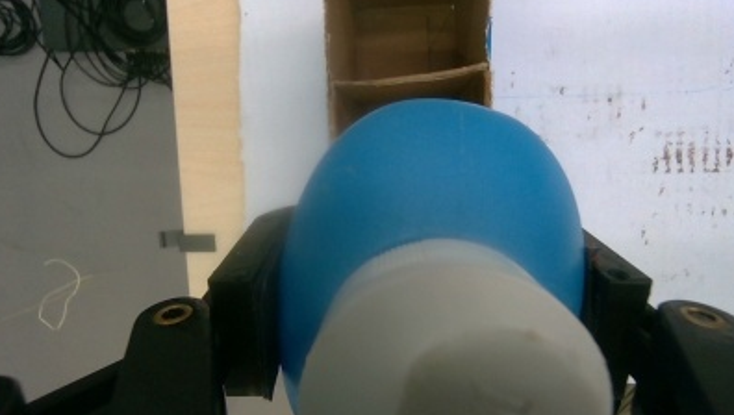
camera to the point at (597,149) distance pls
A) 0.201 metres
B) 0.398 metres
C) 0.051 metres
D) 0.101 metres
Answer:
B
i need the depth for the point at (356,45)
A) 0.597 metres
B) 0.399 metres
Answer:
B
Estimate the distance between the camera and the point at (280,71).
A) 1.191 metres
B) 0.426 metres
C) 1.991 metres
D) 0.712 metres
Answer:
B
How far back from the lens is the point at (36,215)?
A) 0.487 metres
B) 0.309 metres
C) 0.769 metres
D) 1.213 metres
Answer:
D
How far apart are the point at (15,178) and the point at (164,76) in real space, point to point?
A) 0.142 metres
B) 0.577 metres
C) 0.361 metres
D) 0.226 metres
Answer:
B
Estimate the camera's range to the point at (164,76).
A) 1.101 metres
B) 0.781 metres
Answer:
A
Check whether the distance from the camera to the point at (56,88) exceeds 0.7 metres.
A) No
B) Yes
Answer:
B
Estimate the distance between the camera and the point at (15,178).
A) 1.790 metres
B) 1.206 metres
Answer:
B
